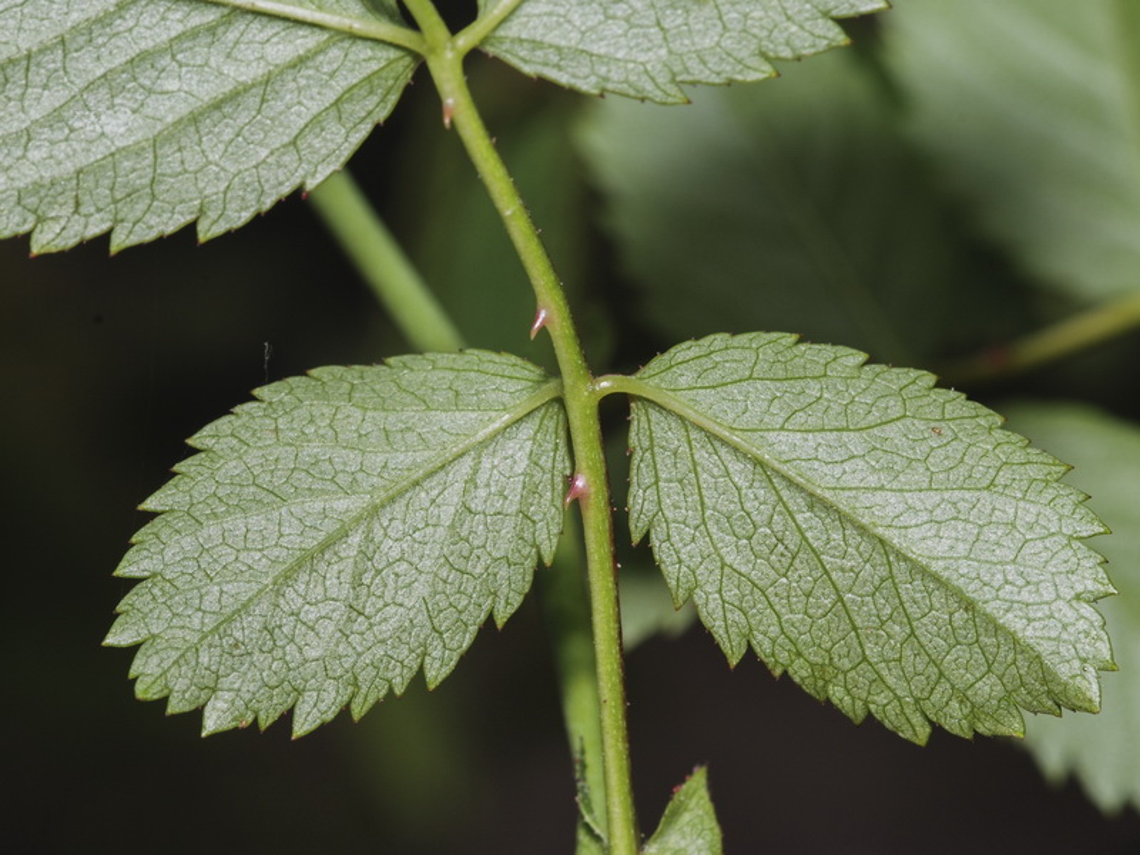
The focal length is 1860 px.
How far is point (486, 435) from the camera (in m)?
0.10
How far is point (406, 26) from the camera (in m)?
0.10
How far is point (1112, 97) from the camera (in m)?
0.14
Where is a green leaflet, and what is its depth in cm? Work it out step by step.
Location: (865, 535)
Opposite edges: (609, 381), (1096, 676)
Apparent span = sqrt((1096 - 609)^2 + (676 - 381)^2) = 569 px
True span: about 2.9 cm
Distance = focal length * true span / apparent span = 1860 * 2.9 / 569 = 9.5 cm
